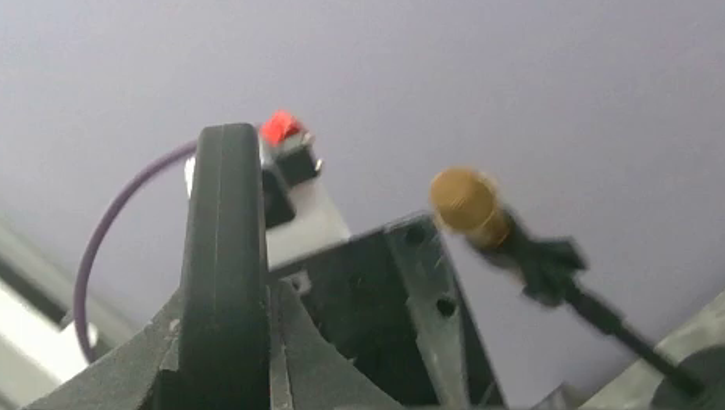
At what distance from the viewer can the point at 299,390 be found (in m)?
0.084

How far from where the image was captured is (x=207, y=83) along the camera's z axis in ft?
2.462

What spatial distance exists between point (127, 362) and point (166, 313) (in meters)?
0.023

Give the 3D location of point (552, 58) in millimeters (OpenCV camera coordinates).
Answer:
(184, -144, 703)

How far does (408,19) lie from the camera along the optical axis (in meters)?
0.707

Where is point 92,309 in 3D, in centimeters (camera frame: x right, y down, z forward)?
(-34.9, 13.5, 83.8)

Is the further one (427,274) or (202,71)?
(202,71)

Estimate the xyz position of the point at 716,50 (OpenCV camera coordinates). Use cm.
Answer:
(32.6, -14.4, 68.4)

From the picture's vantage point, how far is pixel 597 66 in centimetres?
70.0

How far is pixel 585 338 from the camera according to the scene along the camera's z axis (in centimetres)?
79.6

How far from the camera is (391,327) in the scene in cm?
29.9

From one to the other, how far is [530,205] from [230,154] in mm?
654

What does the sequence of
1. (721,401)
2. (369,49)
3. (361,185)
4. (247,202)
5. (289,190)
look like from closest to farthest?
(247,202), (289,190), (721,401), (369,49), (361,185)

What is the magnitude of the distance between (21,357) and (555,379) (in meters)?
2.995

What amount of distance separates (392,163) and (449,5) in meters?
0.173

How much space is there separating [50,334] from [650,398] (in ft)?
10.435

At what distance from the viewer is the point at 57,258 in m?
0.846

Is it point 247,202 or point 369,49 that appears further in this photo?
point 369,49

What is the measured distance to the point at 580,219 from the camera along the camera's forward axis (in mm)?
748

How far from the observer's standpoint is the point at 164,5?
0.730m

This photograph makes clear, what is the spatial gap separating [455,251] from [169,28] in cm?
40.5

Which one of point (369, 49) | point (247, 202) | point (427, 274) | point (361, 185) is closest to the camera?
point (247, 202)

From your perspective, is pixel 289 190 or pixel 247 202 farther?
pixel 289 190
